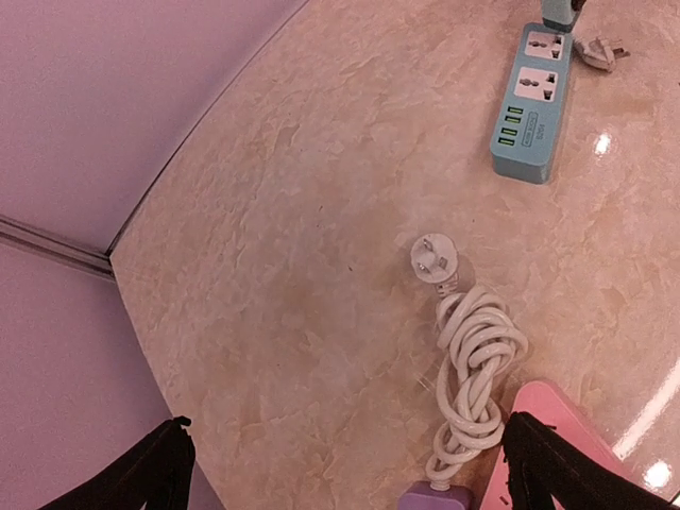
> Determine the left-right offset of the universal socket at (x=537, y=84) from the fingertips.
right: 163 mm
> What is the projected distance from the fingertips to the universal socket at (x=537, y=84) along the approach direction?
about 233 mm
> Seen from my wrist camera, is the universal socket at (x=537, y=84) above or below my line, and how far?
up: 100 mm
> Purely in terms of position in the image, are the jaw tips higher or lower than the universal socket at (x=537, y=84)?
lower
